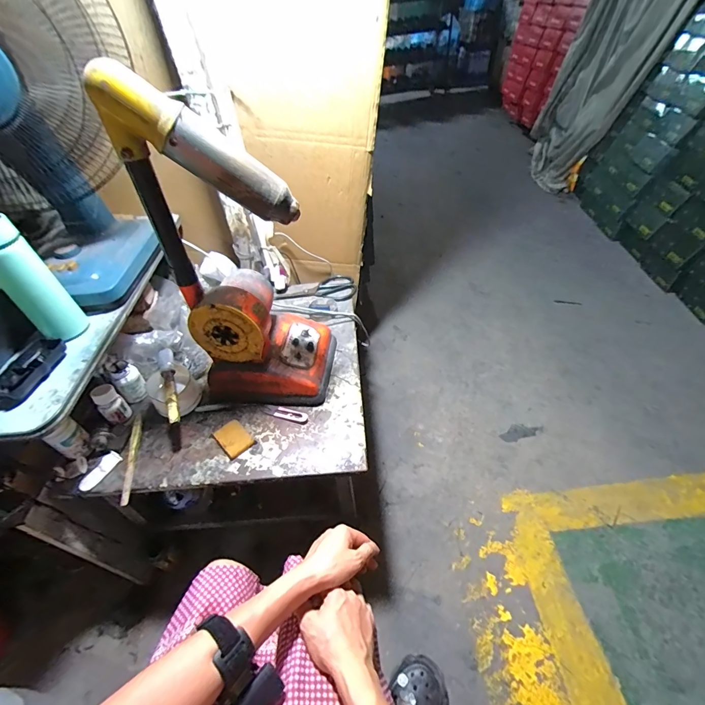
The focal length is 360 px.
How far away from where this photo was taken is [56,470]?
0.619 meters

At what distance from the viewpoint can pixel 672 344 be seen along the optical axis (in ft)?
4.280

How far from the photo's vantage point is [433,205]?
2105 millimetres

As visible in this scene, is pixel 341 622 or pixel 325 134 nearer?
pixel 341 622

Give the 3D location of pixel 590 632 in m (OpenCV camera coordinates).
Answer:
(0.495, 0.582, 0.746)

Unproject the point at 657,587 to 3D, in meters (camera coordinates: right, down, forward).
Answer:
(0.673, 0.520, 0.793)

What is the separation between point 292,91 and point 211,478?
2.543ft

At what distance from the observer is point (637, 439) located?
1041mm

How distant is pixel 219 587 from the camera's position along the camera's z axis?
1.571ft

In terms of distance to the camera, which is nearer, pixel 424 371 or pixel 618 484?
pixel 618 484

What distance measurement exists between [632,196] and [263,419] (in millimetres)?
1890

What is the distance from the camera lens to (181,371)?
731 mm

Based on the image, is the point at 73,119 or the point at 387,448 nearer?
the point at 73,119

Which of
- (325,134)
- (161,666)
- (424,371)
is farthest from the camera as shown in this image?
(424,371)

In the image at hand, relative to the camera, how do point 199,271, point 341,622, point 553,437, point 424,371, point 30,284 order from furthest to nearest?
point 424,371, point 553,437, point 199,271, point 30,284, point 341,622

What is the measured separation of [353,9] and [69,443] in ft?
3.024

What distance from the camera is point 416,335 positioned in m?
1.386

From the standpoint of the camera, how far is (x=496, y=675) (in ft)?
2.336

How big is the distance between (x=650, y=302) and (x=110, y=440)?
1.872m

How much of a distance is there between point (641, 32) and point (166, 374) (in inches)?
97.99

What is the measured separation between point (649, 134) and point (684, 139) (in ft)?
0.589

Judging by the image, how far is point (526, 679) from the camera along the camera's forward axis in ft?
2.303

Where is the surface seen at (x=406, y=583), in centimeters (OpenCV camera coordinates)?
(12.4, 53.0, 82.3)
